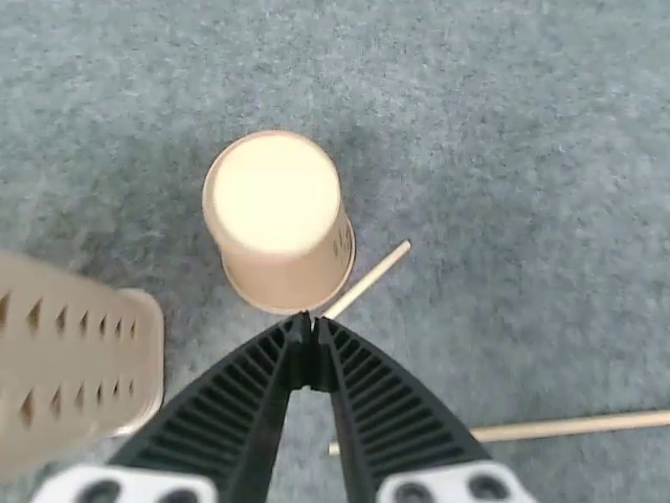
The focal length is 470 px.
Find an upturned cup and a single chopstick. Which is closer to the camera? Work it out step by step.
Upturned cup: pixel (277, 215), depth ≈ 18.4 cm
Single chopstick: pixel (366, 281), depth ≈ 26.4 cm
Depths: 18.4 < 26.4
Closer: upturned cup
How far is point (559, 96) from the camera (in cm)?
29.5
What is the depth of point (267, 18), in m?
0.302
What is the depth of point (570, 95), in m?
0.295
